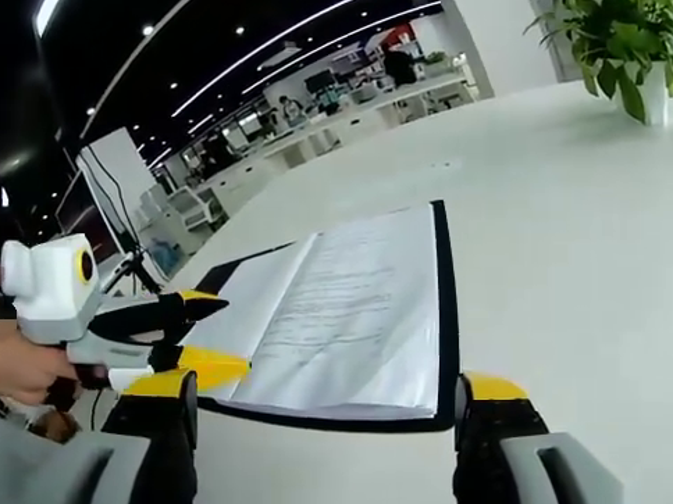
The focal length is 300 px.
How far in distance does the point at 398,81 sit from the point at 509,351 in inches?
184.29

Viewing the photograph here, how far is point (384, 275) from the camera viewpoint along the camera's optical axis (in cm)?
30.4

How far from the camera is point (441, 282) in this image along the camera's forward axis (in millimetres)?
264

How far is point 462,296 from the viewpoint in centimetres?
24.1

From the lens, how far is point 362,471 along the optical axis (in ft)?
0.495

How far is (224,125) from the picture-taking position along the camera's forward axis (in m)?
5.157

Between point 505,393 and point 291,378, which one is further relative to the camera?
point 291,378

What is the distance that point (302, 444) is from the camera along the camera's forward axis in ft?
0.608

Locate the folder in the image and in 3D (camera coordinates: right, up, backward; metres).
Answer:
[349,307], at (0.013, -0.054, -0.284)

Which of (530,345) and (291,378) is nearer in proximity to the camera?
(530,345)

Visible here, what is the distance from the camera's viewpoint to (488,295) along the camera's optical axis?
227 mm

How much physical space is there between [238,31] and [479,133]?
4356mm

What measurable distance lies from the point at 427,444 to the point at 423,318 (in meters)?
0.104

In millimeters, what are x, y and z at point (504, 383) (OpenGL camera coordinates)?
(85, -66, -119)

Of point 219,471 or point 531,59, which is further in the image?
point 531,59

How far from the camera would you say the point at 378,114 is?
2195 millimetres

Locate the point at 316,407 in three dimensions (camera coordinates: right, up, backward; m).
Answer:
(-0.014, -0.116, -0.197)

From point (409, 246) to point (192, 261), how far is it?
632mm
